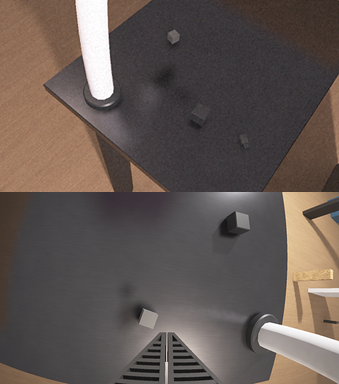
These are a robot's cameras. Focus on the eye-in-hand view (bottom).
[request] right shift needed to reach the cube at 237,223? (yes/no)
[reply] Yes.
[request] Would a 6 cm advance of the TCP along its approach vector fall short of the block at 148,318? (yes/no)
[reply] Yes.
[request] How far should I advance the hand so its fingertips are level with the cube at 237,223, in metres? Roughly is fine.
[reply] 0.20 m.
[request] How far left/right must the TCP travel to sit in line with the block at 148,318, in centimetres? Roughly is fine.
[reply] Left by 3 cm.
